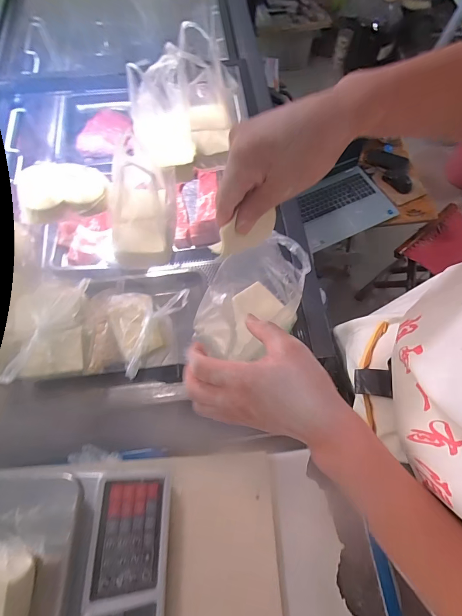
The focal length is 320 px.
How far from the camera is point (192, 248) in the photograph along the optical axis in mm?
1046

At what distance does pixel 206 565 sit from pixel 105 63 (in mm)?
1728

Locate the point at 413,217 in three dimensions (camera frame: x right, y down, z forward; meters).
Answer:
(0.666, -0.331, 1.183)

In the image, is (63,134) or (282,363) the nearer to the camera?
(282,363)

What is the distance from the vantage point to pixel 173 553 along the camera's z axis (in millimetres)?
434

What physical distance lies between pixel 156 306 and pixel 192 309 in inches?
10.88

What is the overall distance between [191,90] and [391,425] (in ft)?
2.592

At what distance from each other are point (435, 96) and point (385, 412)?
1.044 feet

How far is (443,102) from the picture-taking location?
26.4 cm

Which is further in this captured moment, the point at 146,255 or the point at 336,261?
the point at 336,261

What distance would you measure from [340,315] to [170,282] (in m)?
1.128

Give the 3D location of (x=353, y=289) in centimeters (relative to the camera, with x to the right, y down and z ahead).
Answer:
(63.7, -9.4, 167.7)

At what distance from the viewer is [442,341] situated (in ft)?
0.866

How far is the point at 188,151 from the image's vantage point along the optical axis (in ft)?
2.521

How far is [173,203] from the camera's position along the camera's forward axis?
61.5 cm

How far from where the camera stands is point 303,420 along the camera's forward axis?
286 millimetres

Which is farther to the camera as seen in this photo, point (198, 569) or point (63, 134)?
point (63, 134)

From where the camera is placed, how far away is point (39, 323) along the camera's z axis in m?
0.542

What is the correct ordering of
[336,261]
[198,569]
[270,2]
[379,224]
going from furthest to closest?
[270,2] > [336,261] > [379,224] > [198,569]

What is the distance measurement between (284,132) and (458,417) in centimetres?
24.4

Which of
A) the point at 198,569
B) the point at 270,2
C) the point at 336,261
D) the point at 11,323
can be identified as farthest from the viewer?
the point at 270,2

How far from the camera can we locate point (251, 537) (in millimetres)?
442

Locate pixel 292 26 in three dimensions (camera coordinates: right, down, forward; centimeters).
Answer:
(41.9, -190.4, 219.3)
